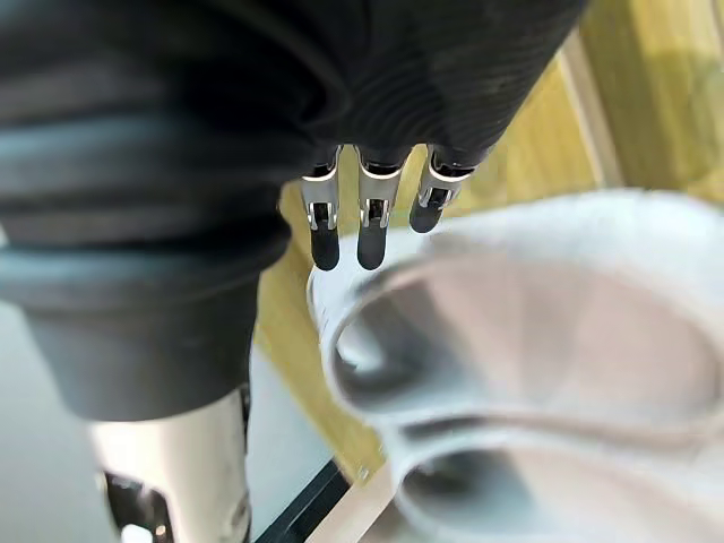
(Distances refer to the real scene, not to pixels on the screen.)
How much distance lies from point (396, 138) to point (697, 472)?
15.7cm

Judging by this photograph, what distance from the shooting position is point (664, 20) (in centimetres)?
17.2

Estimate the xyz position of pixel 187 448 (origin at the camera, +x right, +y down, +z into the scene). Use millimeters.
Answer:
(-26, 26, 53)

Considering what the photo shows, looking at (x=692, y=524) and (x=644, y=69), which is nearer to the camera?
(x=692, y=524)

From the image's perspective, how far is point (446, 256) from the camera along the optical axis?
0.138 m

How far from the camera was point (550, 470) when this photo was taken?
161 mm

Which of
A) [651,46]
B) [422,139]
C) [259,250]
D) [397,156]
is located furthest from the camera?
[651,46]

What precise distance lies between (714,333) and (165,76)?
6.05 inches

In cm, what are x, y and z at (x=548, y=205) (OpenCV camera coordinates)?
(7.5, -3.0, 13.0)

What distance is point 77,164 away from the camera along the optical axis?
0.036 m

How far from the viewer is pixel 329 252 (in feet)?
0.492

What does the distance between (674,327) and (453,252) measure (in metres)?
0.076

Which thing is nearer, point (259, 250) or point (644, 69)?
point (259, 250)

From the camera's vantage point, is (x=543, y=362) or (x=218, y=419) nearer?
(x=218, y=419)

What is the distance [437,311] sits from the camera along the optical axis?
0.152 m

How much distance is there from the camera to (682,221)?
4.36 inches

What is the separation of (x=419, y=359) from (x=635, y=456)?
3.53 inches

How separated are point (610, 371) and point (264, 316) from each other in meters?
0.206

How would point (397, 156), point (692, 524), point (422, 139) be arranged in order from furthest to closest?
point (692, 524)
point (397, 156)
point (422, 139)

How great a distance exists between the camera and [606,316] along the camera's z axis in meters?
0.122

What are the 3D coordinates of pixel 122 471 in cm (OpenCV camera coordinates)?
(-3.5, 2.8, 5.1)

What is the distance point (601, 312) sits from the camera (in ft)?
0.402

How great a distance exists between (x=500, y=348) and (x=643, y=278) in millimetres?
58
